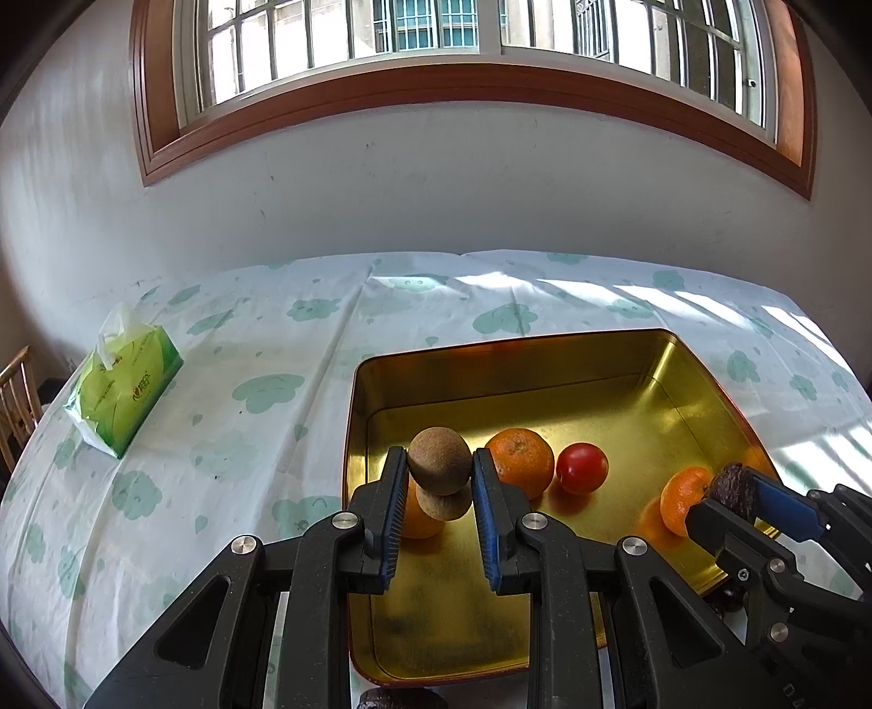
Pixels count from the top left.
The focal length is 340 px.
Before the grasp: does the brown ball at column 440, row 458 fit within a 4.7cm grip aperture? Yep.
